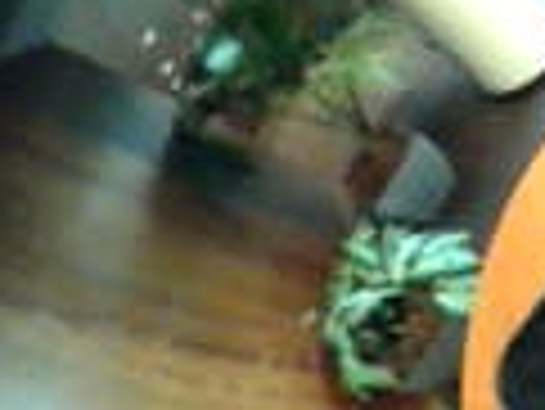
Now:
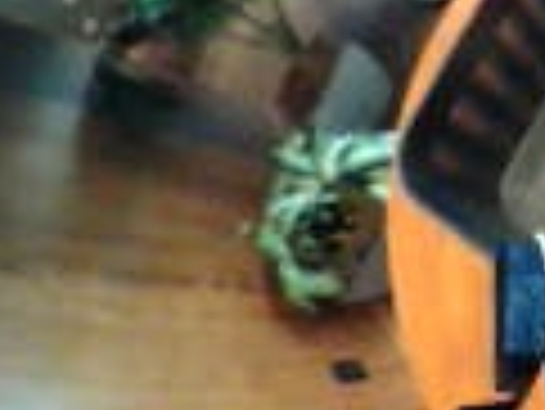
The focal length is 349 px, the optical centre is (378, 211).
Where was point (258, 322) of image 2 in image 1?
[314, 403]
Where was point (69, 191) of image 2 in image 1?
[140, 249]
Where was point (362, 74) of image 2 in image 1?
[428, 164]
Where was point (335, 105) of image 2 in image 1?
[401, 193]
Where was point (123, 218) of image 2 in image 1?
[193, 286]
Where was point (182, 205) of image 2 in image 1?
[248, 277]
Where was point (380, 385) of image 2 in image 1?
out of view
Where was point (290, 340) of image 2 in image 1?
out of view
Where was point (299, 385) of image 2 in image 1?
out of view
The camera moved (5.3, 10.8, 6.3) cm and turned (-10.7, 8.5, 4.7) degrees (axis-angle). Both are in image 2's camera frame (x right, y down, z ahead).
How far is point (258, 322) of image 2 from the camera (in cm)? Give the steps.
In image 1: (314, 403)
Lens distortion: too large to triangulate
Depth by eye ≈ 106.9 cm
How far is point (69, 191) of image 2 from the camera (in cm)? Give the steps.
In image 1: (140, 249)
Lens distortion: too large to triangulate
Depth by eye ≈ 103.5 cm
